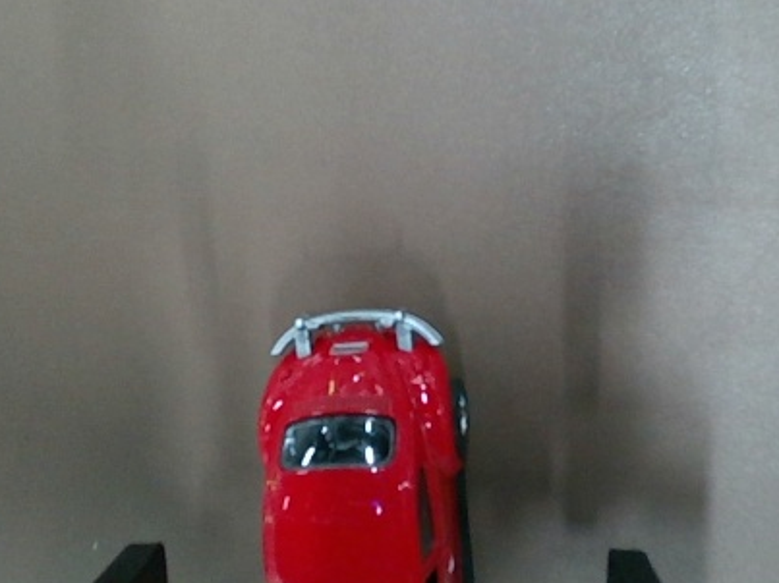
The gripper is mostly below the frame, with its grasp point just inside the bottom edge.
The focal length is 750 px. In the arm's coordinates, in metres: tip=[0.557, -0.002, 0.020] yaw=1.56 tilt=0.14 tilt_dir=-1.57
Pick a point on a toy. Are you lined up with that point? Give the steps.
Toy: at (364, 419)
Spot straight below the gripper: (394, 568)
Gap right in the image ~ -0.003 m
Gap up in the image ~ 0.036 m
Image right, in the arm's axes = (cos(yaw), sin(yaw)) = (cos(1.56), sin(1.56)) = (0.011, 1.000)
Image up, in the arm's axes = (-sin(yaw), cos(yaw)) = (-1.000, 0.011)
Move = gap right * image right + gap up * image up = -0.003 * (0.011, 1.000) + 0.036 * (-1.000, 0.011) = (-0.036, -0.003) m
New position = tip + move = (0.557, -0.002) + (-0.036, -0.003) = (0.521, -0.005) m
Length of the move = sqrt((-0.036)**2 + (-0.003)**2) = 0.036 m
Lined up (within 0.02 m)? 0.036 >= 0.02, so no
